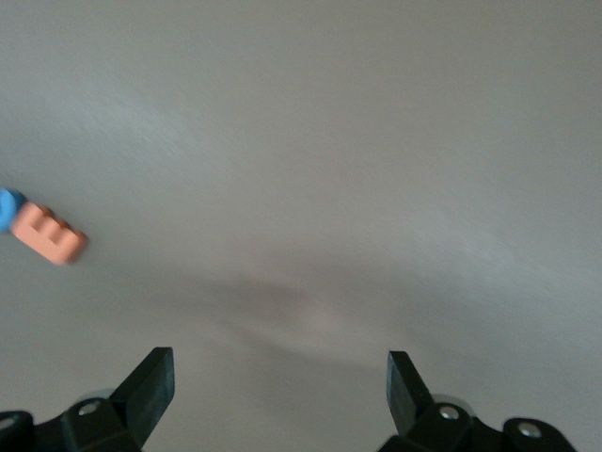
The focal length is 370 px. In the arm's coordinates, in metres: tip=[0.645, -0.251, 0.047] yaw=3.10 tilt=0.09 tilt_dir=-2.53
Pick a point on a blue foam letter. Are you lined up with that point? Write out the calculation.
Blue foam letter: pixel (11, 200)
Going straight down, the gripper lands at: (280, 332)
Offset right in the image ≈ -0.142 m
Offset up in the image ≈ 0.079 m
Image right, in the arm's axes = (cos(yaw), sin(yaw)) = (cos(3.10), sin(3.10)) = (-0.999, 0.042)
Image up, in the arm's axes = (-sin(yaw), cos(yaw)) = (-0.042, -0.999)
Move = offset right × image right + offset up × image up = -0.142 × (-0.999, 0.042) + 0.079 × (-0.042, -0.999) = (0.139, -0.085) m
Goal = tip + move = (0.645, -0.251) + (0.139, -0.085) = (0.784, -0.336) m
Length of the move = √(0.139² + (-0.085)²) = 0.163 m
Lined up (within 0.02 m)? 0.163 ≥ 0.02, so no
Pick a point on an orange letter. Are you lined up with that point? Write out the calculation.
Orange letter: pixel (47, 234)
Going straight down, the gripper lands at: (280, 332)
Offset right in the image ≈ -0.126 m
Offset up in the image ≈ 0.060 m
Image right, in the arm's axes = (cos(yaw), sin(yaw)) = (cos(3.10), sin(3.10)) = (-0.999, 0.042)
Image up, in the arm's axes = (-sin(yaw), cos(yaw)) = (-0.042, -0.999)
Move = offset right × image right + offset up × image up = -0.126 × (-0.999, 0.042) + 0.060 × (-0.042, -0.999) = (0.123, -0.065) m
Goal = tip + move = (0.645, -0.251) + (0.123, -0.065) = (0.768, -0.316) m
Length of the move = √(0.123² + (-0.065)²) = 0.139 m
Lined up (within 0.02 m)? 0.139 ≥ 0.02, so no
